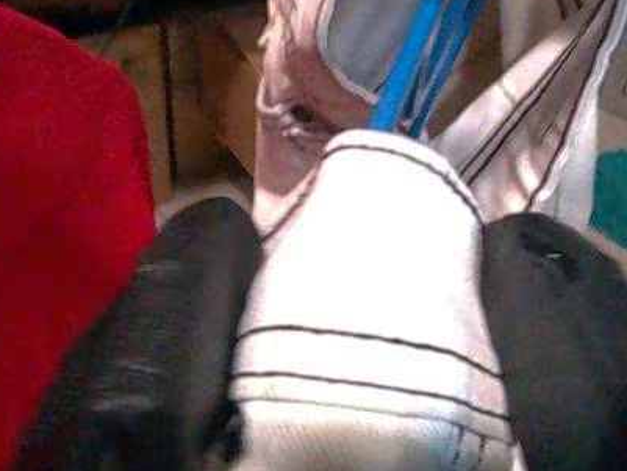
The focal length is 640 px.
Query: What distance is there between the surface at (573, 357) and the surface at (366, 160) (centimeters)? A rough figure will do. Write numbers in words.
Result: Four centimetres.
Query: Need to know the nearer one: the surface at (366, 160) or the surface at (573, 357).
Result: The surface at (573, 357).
Query: What's the 3D distance the surface at (229, 435) to the surface at (138, 276) (centimeters)? A rough figure will do. Write numbers in words.
Result: Two centimetres.
Query: Find out if the surface at (399, 335) is farther than 6 centimetres from the camera
(yes/no)
Result: Yes.
Query: So how far away from us is the surface at (385, 282) in this picture (centimeters)? A rough figure will do. Write numbers in words.
Result: Eight centimetres.
Query: Find the distance between the surface at (607, 301) and the camera. Give it in centimeters. A rough figure will do. Write numbers in words.
Result: Seven centimetres.
Query: Could you estimate how far the surface at (229, 435) is from the camera (centimeters)? A rough figure will do. Write numbers in words.
Result: Seven centimetres.
